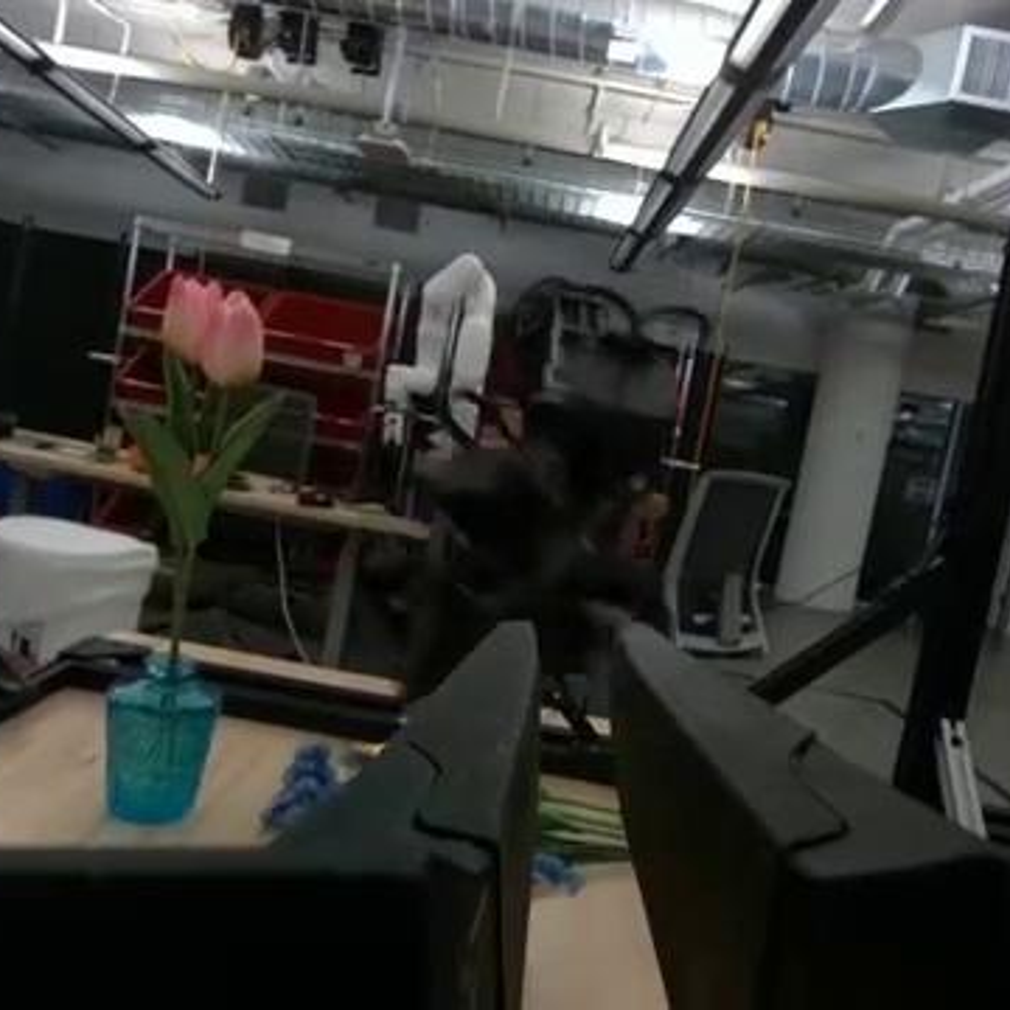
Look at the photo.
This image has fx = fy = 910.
Question: Seen through the back of a slide of this image, which side holds the leaf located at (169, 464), left or right?
Answer: right

Question: If you slide a sheet of paper down over the printed photo from its top edge, which of the teal vase or the leaf gets hidden first?
Answer: the leaf

